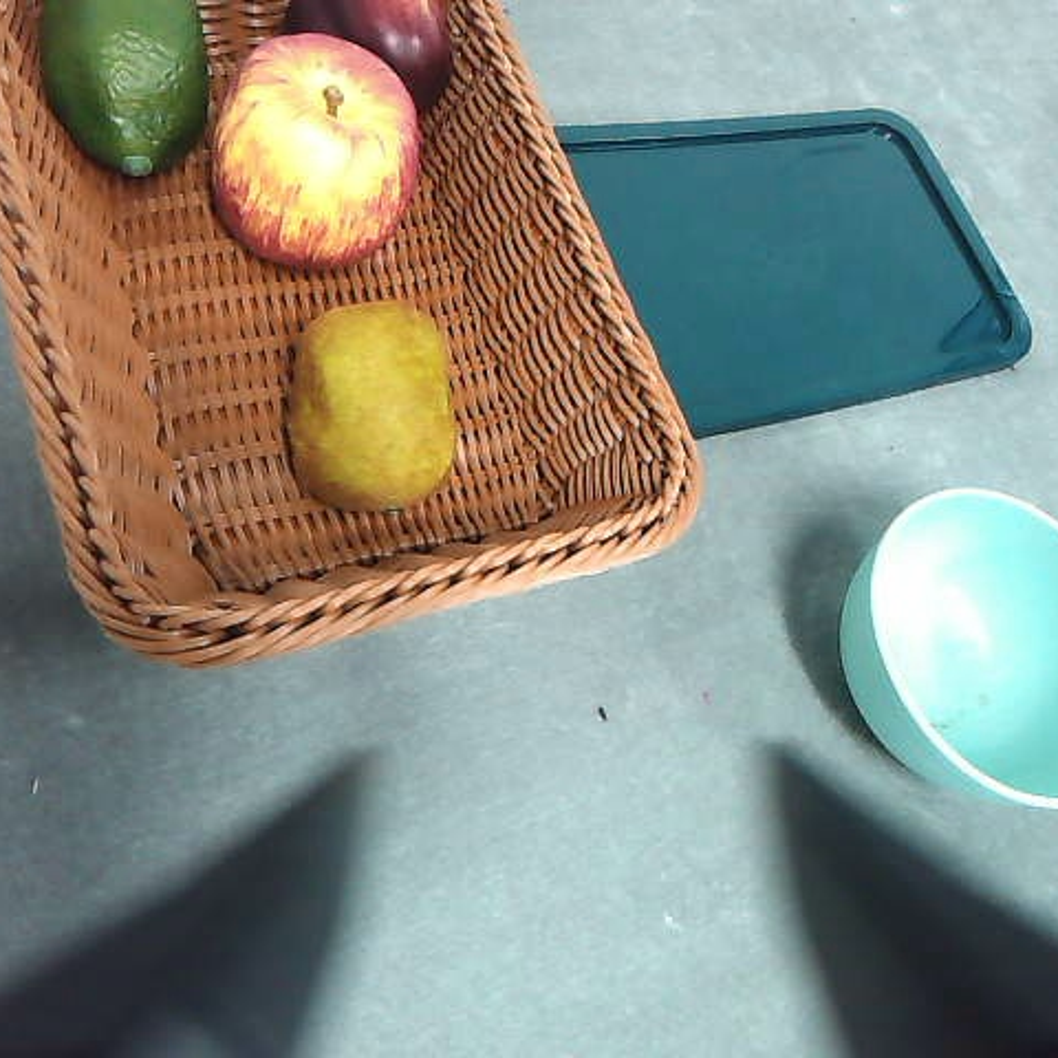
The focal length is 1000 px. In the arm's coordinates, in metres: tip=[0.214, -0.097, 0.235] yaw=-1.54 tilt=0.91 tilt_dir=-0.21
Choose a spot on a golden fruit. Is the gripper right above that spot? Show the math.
Golden fruit: at (373, 406)
Going straight down, the gripper lands at: (372, 970)
Offset right in the picture ≈ -0.022 m
Offset up in the picture ≈ 0.156 m
Picture right, in the arm's axes = (cos(yaw), sin(yaw)) = (cos(-1.54), sin(-1.54)) = (0.031, -1.000)
Picture up, in the arm's axes = (-sin(yaw), cos(yaw)) = (1.000, 0.031)
Move = offset right × picture right + offset up × picture up = -0.022 × (0.031, -1.000) + 0.156 × (1.000, 0.031) = (0.155, 0.027) m
New position = tip + move = (0.214, -0.097) + (0.155, 0.027) = (0.369, -0.070) m
Distance to move = √(0.155² + 0.027²) = 0.157 m
Lined up (within 0.02 m)? 0.157 ≥ 0.02, so no
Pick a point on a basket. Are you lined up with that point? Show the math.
Basket: at (73, 441)
Going straight down, the gripper lands at: (372, 970)
Offset right in the picture ≈ -0.100 m
Offset up in the picture ≈ 0.123 m
Picture right, in the arm's axes = (cos(yaw), sin(yaw)) = (cos(-1.54), sin(-1.54)) = (0.031, -1.000)
Picture up, in the arm's axes = (-sin(yaw), cos(yaw)) = (1.000, 0.031)
Move = offset right × picture right + offset up × picture up = -0.100 × (0.031, -1.000) + 0.123 × (1.000, 0.031) = (0.120, 0.104) m
New position = tip + move = (0.214, -0.097) + (0.120, 0.104) = (0.334, 0.007) m
Distance to move = √(0.120² + 0.104²) = 0.159 m
Lined up (within 0.02 m)? 0.159 ≥ 0.02, so no
